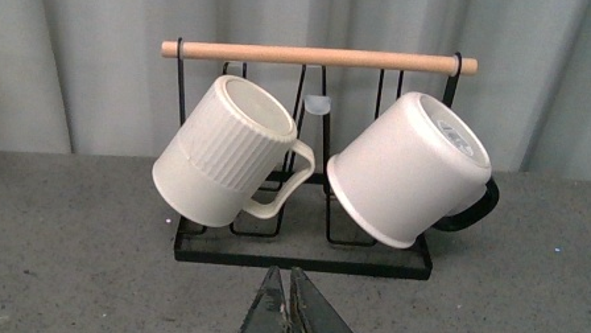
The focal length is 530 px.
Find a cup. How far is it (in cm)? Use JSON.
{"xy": [238, 132], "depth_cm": 37.5}
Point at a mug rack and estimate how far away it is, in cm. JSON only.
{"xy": [311, 234], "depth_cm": 49.8}
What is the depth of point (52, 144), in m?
0.615
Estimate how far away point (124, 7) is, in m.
0.512
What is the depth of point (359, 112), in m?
0.488
